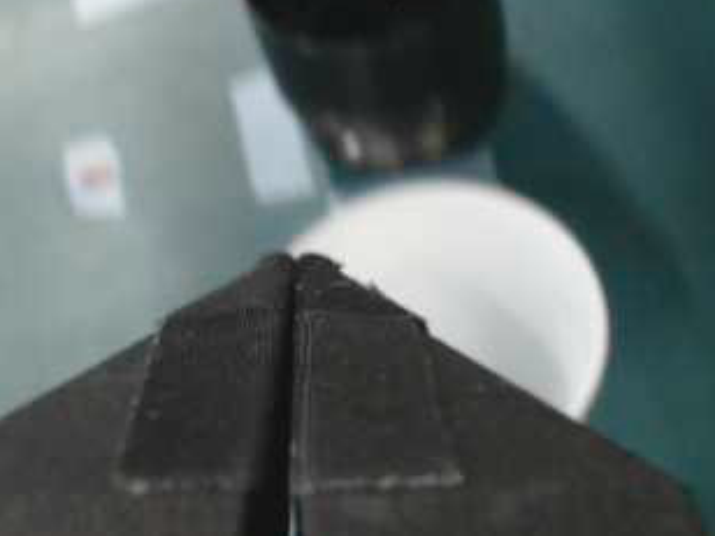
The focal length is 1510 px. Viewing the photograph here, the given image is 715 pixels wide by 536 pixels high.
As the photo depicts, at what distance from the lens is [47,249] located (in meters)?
0.443

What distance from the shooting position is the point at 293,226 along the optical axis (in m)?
0.432

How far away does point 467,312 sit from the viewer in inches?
14.88

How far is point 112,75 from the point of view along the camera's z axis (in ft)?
1.553

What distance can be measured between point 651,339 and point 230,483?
0.315 meters

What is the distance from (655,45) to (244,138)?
12.4cm

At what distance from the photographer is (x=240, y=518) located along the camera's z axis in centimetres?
9.1

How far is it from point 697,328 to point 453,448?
31.0cm

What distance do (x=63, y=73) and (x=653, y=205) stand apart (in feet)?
0.625

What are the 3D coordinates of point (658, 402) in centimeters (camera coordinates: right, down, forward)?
(7.7, 3.4, 38.7)

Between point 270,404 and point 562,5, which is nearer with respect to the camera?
point 270,404

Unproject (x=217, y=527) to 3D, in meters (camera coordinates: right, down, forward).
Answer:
(-0.008, 0.015, 0.089)

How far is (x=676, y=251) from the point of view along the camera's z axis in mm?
408

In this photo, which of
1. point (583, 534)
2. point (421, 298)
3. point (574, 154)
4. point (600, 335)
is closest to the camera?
point (583, 534)

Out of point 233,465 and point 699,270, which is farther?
point 699,270

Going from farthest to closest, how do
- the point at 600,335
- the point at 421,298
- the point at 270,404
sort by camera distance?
the point at 421,298, the point at 600,335, the point at 270,404

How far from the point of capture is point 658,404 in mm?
386

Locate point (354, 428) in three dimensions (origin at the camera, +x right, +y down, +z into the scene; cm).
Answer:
(0.0, 1.1, 10.2)

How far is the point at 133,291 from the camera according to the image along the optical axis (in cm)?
43.0

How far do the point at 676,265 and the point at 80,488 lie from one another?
13.11 inches

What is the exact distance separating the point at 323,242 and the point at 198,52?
138mm

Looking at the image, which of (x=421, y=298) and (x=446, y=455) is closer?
(x=446, y=455)

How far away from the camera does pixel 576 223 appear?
0.417 metres
